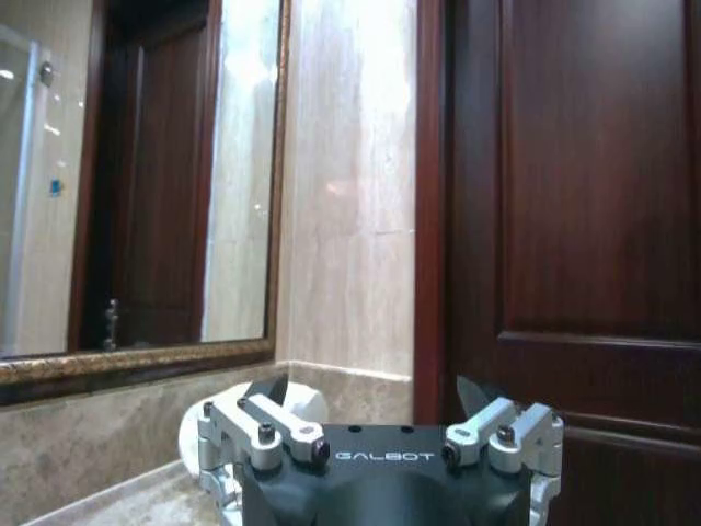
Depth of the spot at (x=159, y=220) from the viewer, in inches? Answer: 59.6 in from the camera.
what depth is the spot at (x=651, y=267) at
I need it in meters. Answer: Approximately 0.807 m.
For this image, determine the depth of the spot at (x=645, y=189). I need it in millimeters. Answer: I'd say 823 mm.
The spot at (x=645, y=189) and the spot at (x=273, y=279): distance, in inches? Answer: 36.4 in or so.
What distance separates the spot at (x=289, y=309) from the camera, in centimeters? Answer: I'd estimate 108.7 cm.
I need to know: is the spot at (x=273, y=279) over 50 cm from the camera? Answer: yep
